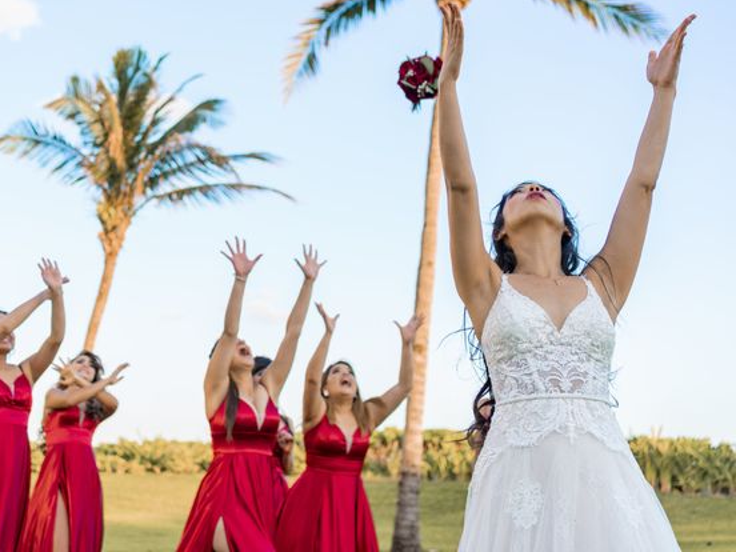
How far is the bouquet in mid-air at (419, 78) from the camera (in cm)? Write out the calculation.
Opposite edges: (414, 57), (414, 109)
Actual span ≈ 20.5 cm
Apparent span = 109 - 57 = 52 px
Focal length ≈ 1070 px
Depth = focal length * actual span / apparent span = 1070 * 20.5 / 52 = 421.8 cm
